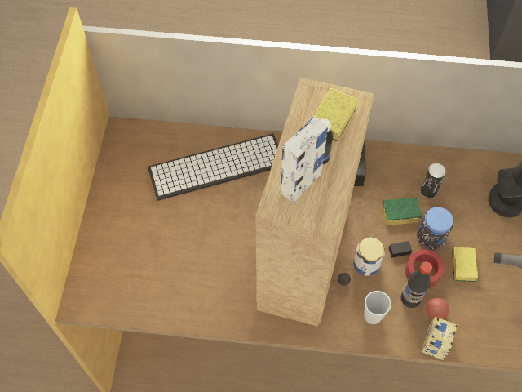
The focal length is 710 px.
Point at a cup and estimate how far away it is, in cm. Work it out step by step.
Location: (377, 306)
Opposite edges: (376, 324), (378, 290)
Size in pixels = sqrt((378 - 376)^2 + (324 - 290)^2) = 34 px
Actual size: about 9.7 cm
Distance = focal length * actual size / size in pixels = 710 * 9.7 / 34 = 202.6 cm
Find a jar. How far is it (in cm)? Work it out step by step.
Location: (369, 256)
Opposite edges: (355, 252), (382, 259)
Size in pixels = sqrt((382 - 355)^2 + (259 - 252)^2) = 28 px
Actual size: about 8.0 cm
Distance = focal length * actual size / size in pixels = 710 * 8.0 / 28 = 202.9 cm
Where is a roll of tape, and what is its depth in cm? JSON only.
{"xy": [426, 257], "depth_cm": 215.5}
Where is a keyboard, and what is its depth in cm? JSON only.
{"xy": [213, 167], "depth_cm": 232.3}
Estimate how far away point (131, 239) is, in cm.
221.2
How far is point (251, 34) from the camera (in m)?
3.76
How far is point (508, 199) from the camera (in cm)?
220.7
